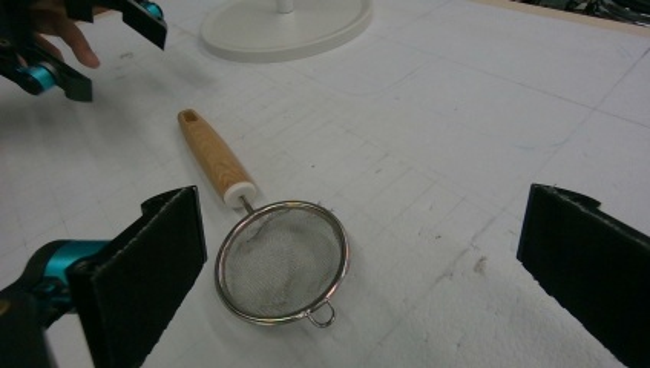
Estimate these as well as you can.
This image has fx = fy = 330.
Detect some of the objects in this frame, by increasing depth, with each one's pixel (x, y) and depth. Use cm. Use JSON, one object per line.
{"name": "metal mesh strainer", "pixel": [282, 262], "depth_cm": 18.1}
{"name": "white round stand base", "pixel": [249, 31], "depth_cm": 37.5}

